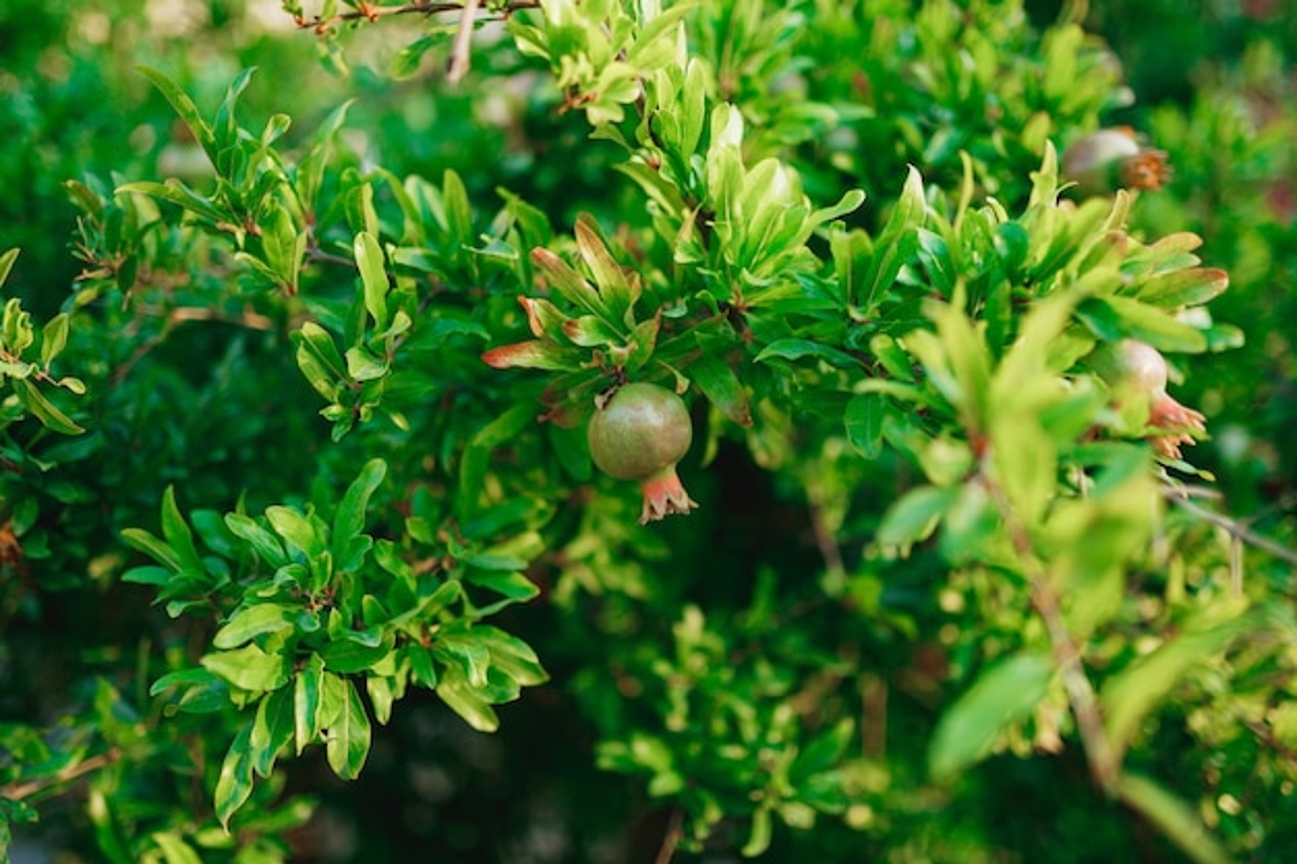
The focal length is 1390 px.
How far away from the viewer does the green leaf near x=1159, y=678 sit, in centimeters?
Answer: 44.7
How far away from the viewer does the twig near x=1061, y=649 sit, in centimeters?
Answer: 46.8
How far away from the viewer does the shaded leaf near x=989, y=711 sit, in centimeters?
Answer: 46.1
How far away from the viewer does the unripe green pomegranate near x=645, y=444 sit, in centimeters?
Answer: 67.1
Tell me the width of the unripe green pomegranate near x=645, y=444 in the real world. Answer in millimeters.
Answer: 50
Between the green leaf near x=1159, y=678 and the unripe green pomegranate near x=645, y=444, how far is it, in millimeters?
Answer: 288
